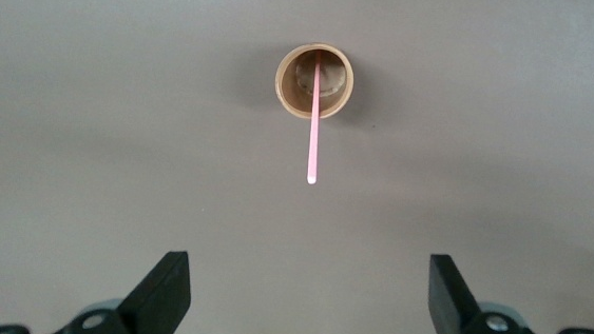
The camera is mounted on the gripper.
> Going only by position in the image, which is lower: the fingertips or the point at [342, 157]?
The fingertips
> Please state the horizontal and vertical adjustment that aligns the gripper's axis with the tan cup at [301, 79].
Left 3.7 cm, then up 6.3 cm
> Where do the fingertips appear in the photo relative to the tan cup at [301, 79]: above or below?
Below
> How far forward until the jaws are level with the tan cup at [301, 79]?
39.0 cm
